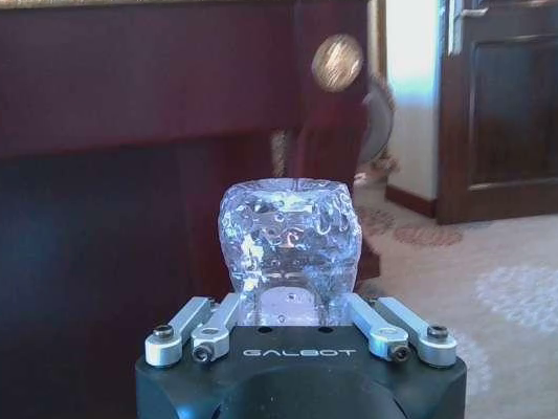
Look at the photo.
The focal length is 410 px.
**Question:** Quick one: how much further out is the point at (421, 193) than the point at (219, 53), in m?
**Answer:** 1.74 metres.

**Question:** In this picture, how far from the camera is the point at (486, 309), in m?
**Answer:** 1.24 metres.

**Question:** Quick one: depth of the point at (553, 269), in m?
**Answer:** 1.45 metres.

